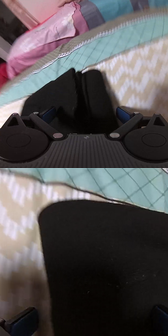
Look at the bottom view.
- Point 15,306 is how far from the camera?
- 5.7 inches.
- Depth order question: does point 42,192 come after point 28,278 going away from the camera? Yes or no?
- Yes.
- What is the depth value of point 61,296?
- 6.1 inches.
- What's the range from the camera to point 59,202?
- 7.5 inches.
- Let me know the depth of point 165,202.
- 10.1 inches.
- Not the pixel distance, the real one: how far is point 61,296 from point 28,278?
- 1.2 inches.
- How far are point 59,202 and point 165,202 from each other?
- 6.0 inches.
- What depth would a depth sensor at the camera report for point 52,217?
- 7.2 inches.
